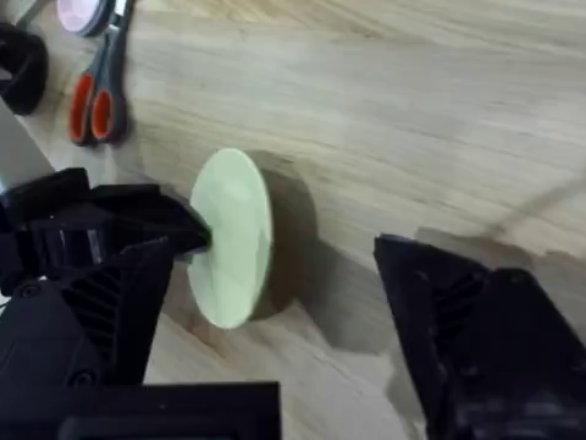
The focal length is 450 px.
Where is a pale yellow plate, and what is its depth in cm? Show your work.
Pixel: (231, 201)
Opposite edges: (228, 328), (234, 149)
Size in the image = sqrt((234 - 228)^2 + (328 - 149)^2) = 179 px
Physical size ≈ 11.0 cm
Depth = focal length * physical size / size in the image = 450 * 11.0 / 179 = 27.7 cm
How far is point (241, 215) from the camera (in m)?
0.28
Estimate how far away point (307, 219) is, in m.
0.28
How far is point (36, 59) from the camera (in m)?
0.48
